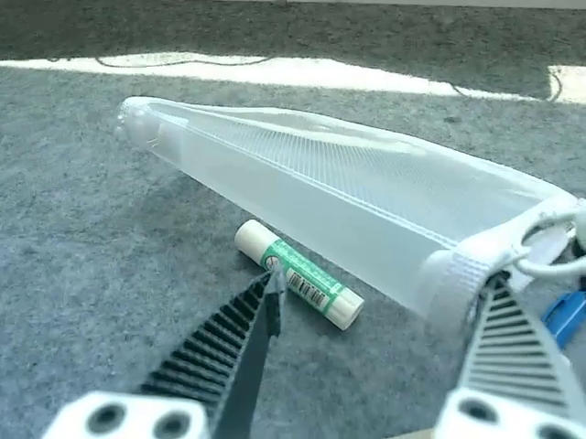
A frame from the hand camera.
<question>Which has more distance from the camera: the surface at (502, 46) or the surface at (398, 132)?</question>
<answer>The surface at (502, 46) is the more distant one.</answer>
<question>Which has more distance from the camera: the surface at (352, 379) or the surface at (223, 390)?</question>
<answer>The surface at (352, 379) is the more distant one.</answer>
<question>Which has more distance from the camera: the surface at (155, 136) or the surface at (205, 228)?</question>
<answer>The surface at (205, 228) is the more distant one.</answer>
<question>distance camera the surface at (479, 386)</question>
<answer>2.9 inches or so.</answer>
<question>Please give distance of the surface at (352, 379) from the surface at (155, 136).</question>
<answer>They're about 6.3 inches apart.</answer>
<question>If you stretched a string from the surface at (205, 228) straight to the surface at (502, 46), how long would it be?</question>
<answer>The distance is about 12.6 inches.</answer>
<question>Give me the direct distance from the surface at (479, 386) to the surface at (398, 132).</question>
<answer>That's roughly 10.2 inches.</answer>
